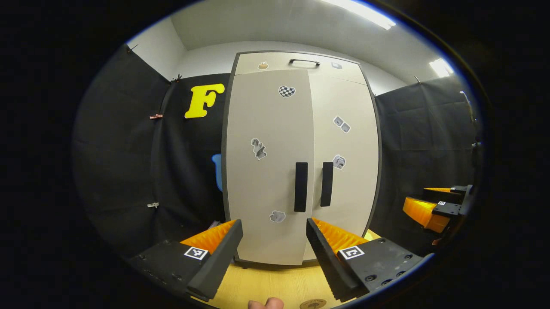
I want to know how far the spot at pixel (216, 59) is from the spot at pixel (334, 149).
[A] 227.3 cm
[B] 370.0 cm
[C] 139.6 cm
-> C
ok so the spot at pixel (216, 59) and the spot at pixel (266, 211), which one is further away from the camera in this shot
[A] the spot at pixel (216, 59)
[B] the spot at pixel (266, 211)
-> A
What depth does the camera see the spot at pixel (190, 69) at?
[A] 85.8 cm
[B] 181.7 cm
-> A
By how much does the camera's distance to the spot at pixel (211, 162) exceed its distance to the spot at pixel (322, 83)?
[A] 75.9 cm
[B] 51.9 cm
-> B
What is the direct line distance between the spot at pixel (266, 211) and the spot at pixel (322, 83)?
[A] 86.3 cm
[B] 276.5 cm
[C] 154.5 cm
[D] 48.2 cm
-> D
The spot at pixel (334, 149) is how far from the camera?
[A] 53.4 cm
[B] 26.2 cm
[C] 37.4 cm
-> C
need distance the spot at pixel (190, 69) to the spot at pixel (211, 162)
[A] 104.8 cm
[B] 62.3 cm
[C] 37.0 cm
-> A
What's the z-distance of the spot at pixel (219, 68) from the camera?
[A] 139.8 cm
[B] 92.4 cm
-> B
